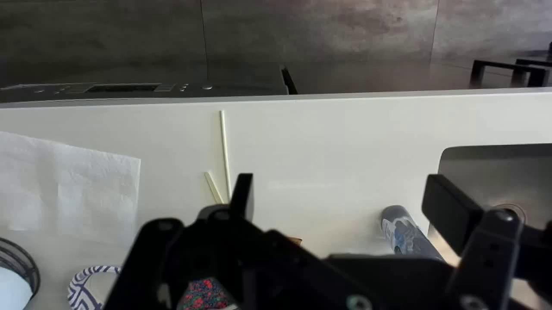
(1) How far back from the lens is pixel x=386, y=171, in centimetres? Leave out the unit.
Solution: 52.9
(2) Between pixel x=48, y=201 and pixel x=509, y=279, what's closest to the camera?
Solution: pixel x=509, y=279
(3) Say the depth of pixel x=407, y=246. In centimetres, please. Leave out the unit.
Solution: 46.4
